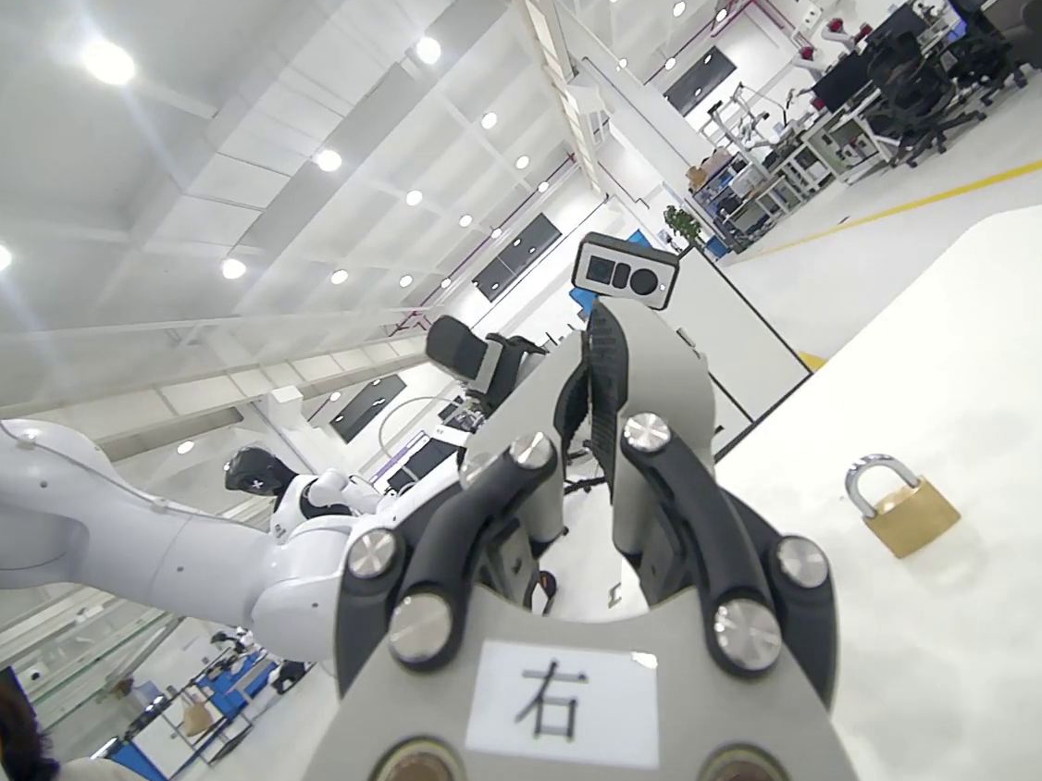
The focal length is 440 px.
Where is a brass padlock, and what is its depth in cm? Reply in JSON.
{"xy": [904, 514], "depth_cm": 25.0}
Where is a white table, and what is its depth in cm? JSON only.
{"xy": [988, 307], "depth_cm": 36.5}
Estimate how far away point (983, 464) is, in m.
0.260
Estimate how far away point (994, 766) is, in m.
0.144
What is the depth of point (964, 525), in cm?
23.9
